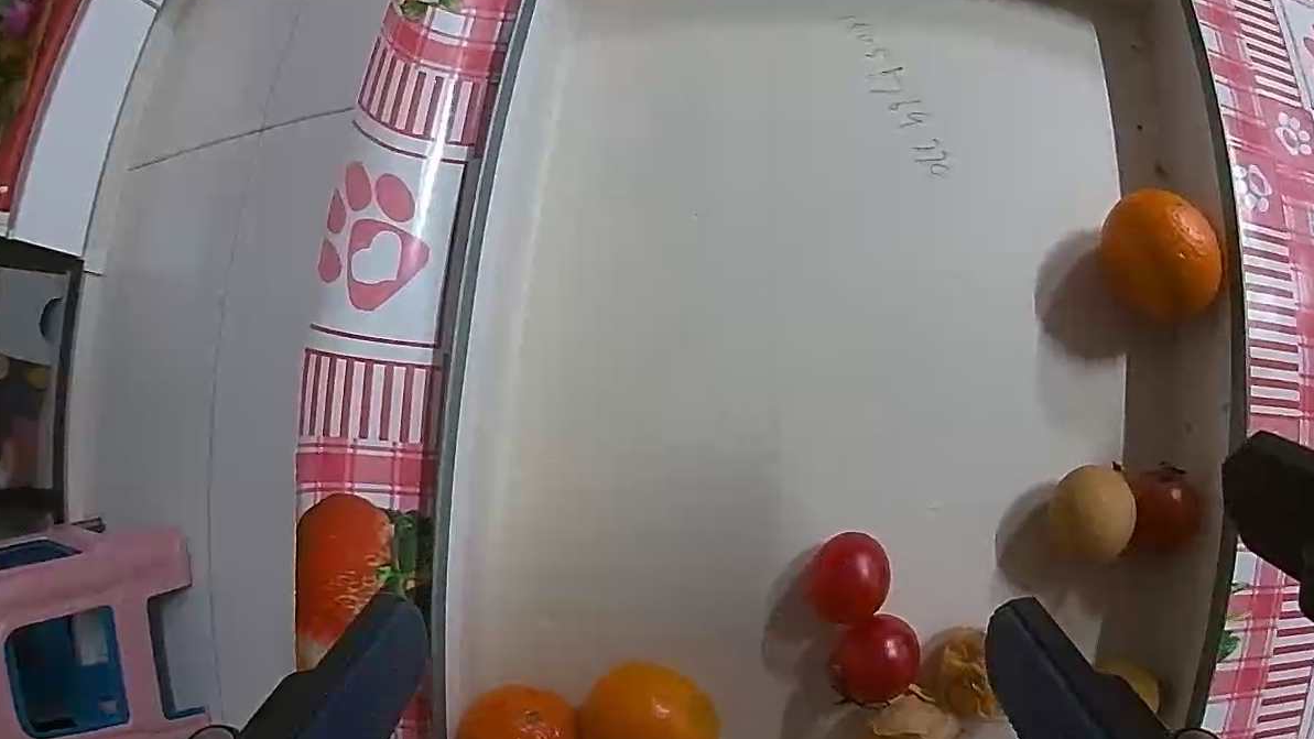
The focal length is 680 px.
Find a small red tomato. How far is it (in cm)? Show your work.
Position in the image: (847, 579)
Endpoints: (816, 611), (881, 546)
Size in the image = √((881 − 816)² + (611 − 546)²) = 92 px
Actual size ≈ 2.4 cm
Depth = focal length × actual size / size in the image = 680 × 2.4 / 92 = 17.7 cm
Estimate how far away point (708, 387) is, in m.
0.19
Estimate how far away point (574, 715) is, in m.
0.17
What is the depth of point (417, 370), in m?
0.20
